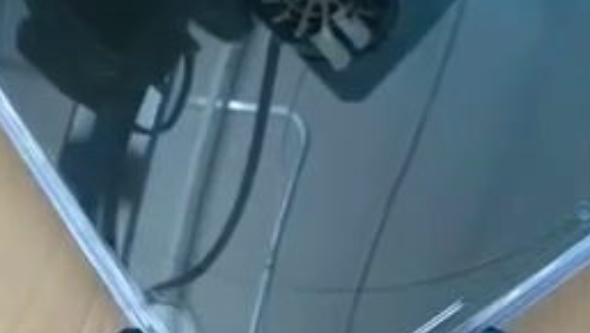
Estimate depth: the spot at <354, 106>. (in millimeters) Roughly 132 mm
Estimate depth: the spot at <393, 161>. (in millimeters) Roughly 125 mm
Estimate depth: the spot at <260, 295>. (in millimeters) Roughly 109 mm
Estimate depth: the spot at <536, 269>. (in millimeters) Roughly 112 mm
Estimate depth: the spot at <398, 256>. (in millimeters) Roughly 114 mm
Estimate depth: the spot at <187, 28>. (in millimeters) Roughly 142 mm
